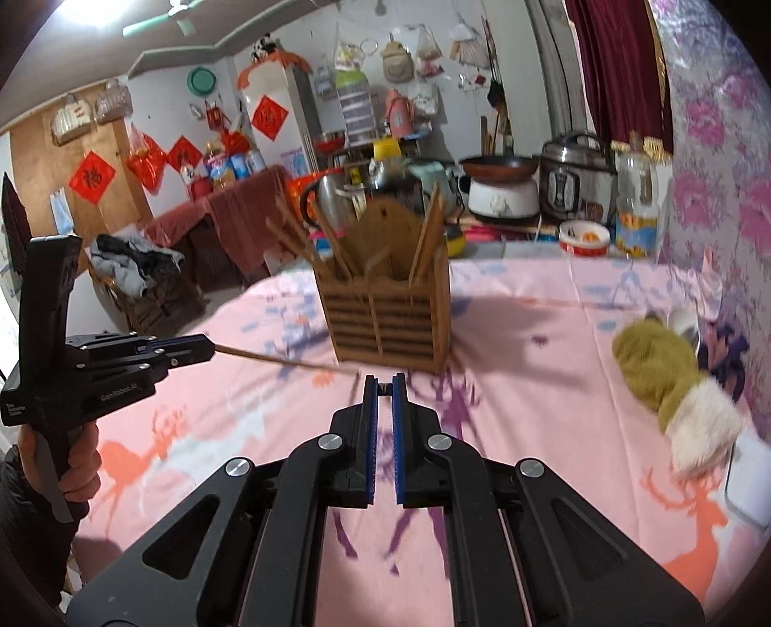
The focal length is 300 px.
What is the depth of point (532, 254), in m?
0.614
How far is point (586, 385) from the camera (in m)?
0.262
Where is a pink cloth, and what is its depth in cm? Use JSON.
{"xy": [239, 210], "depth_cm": 164.1}
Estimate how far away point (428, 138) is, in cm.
204.4
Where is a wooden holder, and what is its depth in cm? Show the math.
Position in the image: (381, 320)
Edges: (382, 197), (382, 365)
Size in pixels = 365 - 197 = 168 px
Physical size ≈ 20.2 cm
Distance = focal length × physical size / size in pixels = 300 × 20.2 / 168 = 36.1 cm
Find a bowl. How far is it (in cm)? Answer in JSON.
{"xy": [577, 231], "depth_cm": 54.1}
